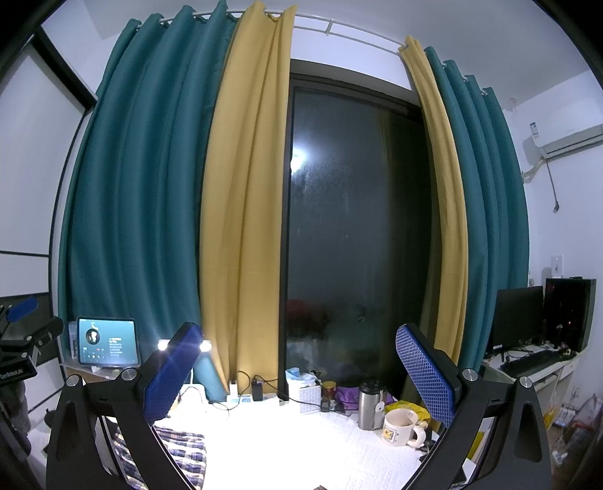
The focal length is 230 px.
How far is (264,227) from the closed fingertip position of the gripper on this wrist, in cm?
59.8

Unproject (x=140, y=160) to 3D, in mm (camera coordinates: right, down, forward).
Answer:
(-545, -333, 599)

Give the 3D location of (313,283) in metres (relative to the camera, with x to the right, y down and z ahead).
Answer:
(0.050, 0.098, 0.880)

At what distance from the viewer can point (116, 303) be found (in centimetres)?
66.6

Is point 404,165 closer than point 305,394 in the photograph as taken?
No

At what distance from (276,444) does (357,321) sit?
1.904ft

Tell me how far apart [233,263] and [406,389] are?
891mm

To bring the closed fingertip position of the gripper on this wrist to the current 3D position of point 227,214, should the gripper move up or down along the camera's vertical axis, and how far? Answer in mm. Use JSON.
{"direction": "up", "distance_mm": 168}

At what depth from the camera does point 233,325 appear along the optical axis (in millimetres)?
745

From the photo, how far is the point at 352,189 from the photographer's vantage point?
3.016 feet

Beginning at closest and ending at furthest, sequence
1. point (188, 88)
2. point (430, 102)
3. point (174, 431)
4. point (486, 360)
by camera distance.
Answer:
point (174, 431), point (188, 88), point (430, 102), point (486, 360)

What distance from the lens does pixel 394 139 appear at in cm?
96.1

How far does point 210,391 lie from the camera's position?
0.691 meters

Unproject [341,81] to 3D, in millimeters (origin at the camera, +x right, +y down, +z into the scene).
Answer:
(208, -882, 902)

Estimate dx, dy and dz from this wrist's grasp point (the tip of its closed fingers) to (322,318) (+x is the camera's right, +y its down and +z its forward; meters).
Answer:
(0.086, 0.201, 0.757)

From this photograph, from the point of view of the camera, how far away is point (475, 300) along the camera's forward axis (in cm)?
74.2

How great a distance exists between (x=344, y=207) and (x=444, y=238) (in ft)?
1.387

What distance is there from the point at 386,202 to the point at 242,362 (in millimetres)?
869

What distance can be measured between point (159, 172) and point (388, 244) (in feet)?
3.091

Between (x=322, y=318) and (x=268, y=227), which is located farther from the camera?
(x=322, y=318)

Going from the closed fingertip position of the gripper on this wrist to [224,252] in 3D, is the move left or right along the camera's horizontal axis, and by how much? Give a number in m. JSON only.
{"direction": "left", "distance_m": 0.229}

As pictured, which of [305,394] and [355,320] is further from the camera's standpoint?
[355,320]

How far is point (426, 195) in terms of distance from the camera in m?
0.978

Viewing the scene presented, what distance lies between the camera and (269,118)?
676 mm

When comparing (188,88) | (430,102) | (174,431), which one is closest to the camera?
(174,431)

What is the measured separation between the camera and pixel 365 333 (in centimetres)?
91.7

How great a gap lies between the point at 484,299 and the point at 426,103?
909 millimetres
